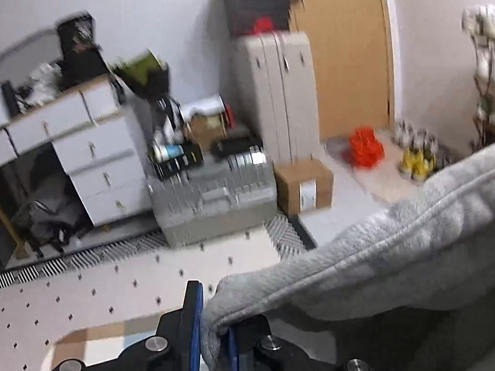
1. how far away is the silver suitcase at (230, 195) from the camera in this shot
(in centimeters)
About 104.4cm from the camera.
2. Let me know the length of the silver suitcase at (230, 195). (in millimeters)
Approximately 476mm.
